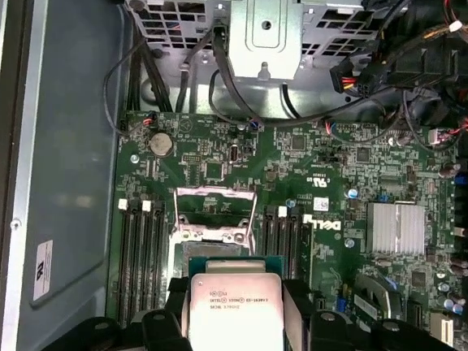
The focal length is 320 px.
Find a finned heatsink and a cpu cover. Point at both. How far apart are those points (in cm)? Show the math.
Finned heatsink: pixel (396, 230), depth: about 27.1 cm
Cpu cover: pixel (214, 234), depth: about 27.8 cm
Difference across the image: about 15.4 cm
Depth difference = 27.8 - 27.1 = 0.7 cm
Straight-line distance = sqrt(difference across the image^2 + depth difference^2) = sqrt(15.4^2 + 0.7^2) = 15.4 cm
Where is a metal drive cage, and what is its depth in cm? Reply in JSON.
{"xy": [270, 17], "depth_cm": 21.3}
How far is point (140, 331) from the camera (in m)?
0.10
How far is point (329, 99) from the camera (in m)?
0.30
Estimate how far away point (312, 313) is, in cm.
11.2
